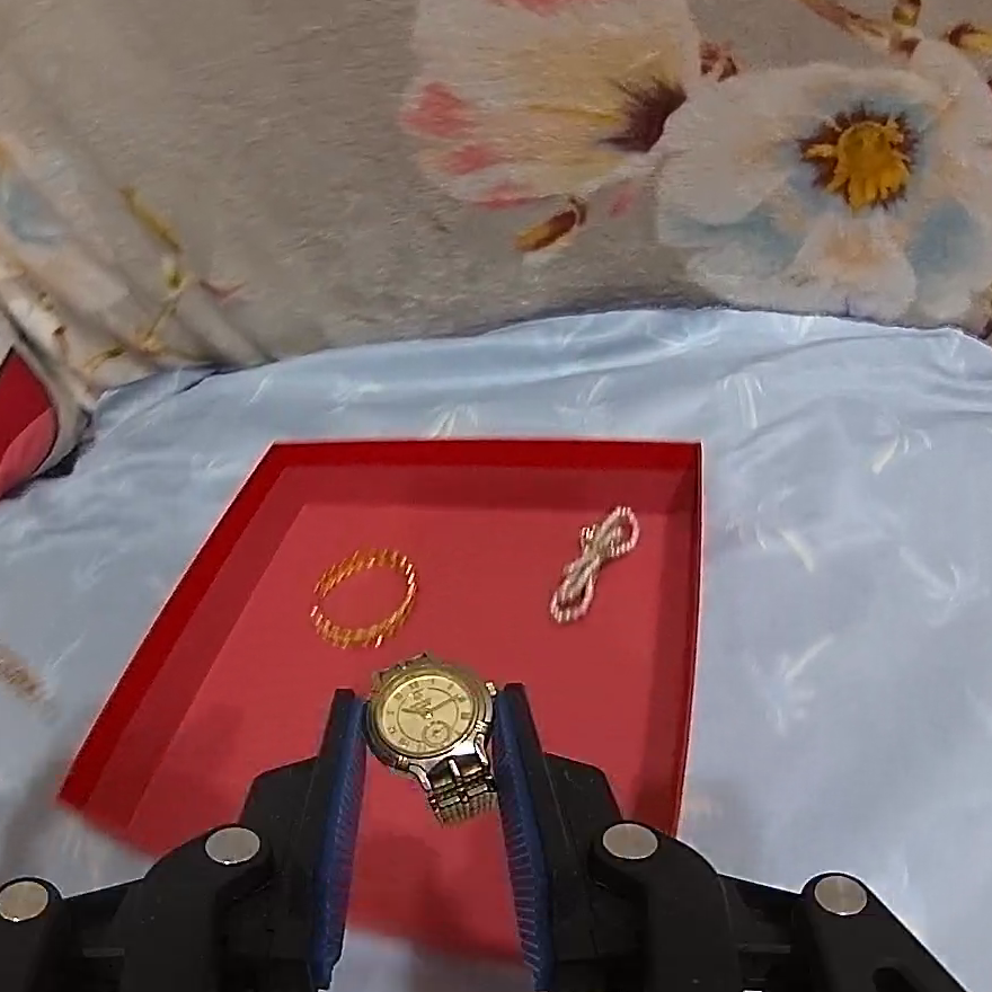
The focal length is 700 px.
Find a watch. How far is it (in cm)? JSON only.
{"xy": [427, 706], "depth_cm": 11.7}
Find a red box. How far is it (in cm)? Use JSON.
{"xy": [228, 685], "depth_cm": 34.0}
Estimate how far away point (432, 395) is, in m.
0.453
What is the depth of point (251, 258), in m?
0.470
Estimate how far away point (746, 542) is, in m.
0.320
